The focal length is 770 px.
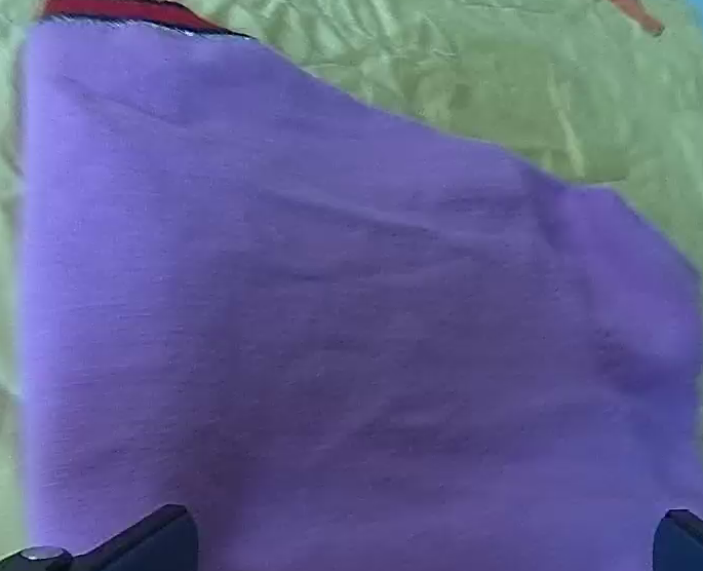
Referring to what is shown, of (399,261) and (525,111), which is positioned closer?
(399,261)

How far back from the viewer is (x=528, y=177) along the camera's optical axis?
0.280 metres

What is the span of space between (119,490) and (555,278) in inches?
6.32

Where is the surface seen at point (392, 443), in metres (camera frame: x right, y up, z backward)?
(0.010, -0.040, -0.192)

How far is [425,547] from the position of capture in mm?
178

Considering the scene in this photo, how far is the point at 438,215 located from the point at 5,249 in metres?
0.134

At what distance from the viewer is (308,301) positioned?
20.2cm

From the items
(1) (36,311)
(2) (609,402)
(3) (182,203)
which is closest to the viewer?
(1) (36,311)

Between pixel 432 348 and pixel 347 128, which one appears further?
pixel 347 128

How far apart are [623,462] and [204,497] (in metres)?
0.132

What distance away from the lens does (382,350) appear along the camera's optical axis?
0.673 ft

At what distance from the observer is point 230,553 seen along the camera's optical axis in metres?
0.157

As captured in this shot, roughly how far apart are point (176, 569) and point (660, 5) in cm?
59.7

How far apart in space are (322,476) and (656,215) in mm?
252

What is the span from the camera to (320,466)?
0.589ft

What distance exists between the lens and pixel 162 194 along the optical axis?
19.8 centimetres

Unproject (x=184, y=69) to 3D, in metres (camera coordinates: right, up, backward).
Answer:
(-0.055, 0.070, -0.237)

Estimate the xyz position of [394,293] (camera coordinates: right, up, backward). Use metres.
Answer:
(0.012, -0.002, -0.218)

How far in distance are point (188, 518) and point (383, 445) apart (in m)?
0.069

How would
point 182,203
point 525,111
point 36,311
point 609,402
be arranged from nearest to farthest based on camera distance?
point 36,311 < point 182,203 < point 609,402 < point 525,111

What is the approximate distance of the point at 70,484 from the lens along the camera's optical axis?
152 millimetres

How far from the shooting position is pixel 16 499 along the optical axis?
0.163m
